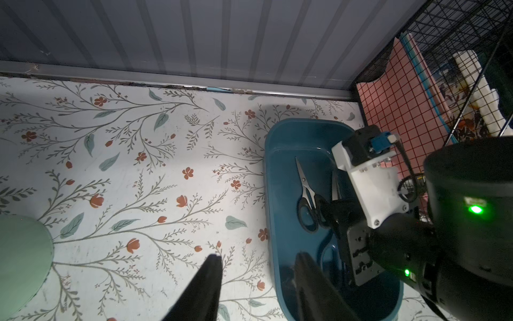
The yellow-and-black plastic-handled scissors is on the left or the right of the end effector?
right
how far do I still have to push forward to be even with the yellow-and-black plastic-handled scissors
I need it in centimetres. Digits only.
17
